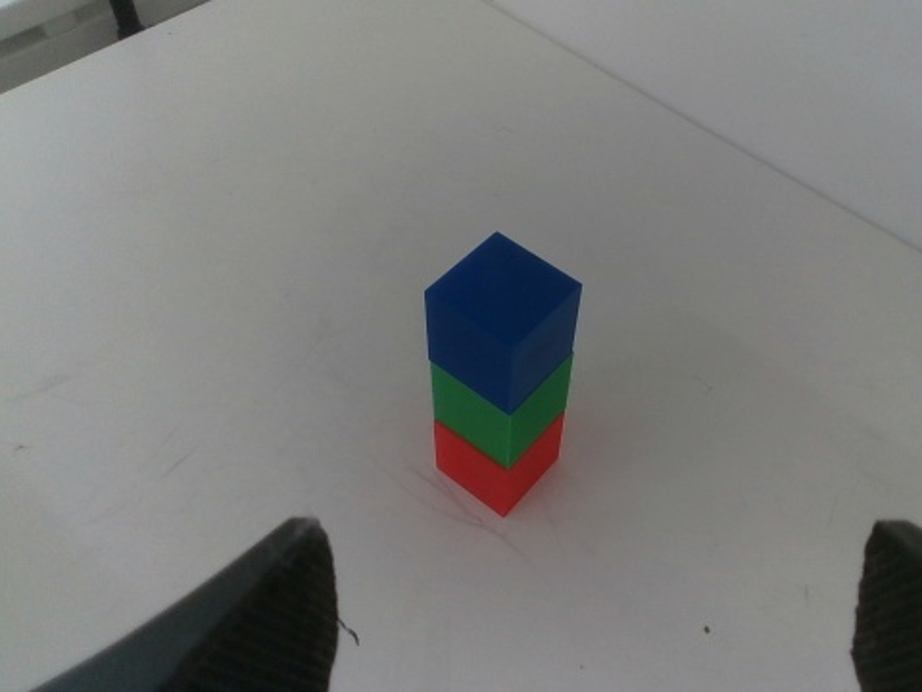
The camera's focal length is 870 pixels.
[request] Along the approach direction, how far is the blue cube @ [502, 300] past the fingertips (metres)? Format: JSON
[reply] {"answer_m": 0.250}
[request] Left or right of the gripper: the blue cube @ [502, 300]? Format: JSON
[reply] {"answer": "left"}
